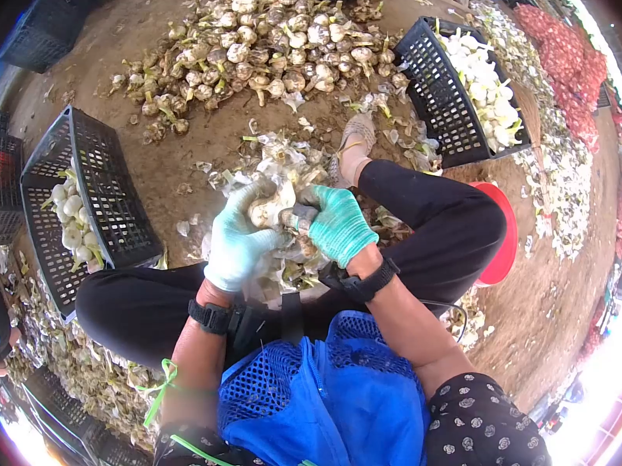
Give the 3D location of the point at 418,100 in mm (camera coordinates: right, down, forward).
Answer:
(346, -431, 630)

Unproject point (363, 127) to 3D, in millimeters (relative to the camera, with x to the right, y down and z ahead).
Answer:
(135, -276, 571)

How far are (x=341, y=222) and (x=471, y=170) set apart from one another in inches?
31.02

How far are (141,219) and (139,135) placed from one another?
249 millimetres

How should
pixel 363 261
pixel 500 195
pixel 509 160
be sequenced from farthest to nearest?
pixel 509 160 > pixel 500 195 > pixel 363 261

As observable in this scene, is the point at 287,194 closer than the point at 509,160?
Yes

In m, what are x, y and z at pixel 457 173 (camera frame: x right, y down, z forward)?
(0.512, -0.209, 0.707)

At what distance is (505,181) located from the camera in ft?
2.561

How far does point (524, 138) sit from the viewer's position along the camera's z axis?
0.492 metres

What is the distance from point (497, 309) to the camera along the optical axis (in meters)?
0.842

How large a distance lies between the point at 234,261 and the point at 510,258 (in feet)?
2.175

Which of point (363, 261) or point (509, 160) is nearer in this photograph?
point (363, 261)

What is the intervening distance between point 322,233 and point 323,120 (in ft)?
1.539

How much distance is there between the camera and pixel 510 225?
1.609 feet

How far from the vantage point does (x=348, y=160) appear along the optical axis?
539 millimetres

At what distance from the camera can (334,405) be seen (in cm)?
14.7

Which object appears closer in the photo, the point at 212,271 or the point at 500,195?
the point at 212,271

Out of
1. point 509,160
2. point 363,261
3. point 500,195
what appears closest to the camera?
point 363,261

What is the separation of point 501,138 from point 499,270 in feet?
1.178

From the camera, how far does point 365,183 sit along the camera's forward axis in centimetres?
50.3

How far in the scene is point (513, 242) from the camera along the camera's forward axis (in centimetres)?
48.6

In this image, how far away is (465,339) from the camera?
0.749m

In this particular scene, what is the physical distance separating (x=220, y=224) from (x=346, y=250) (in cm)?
14.0
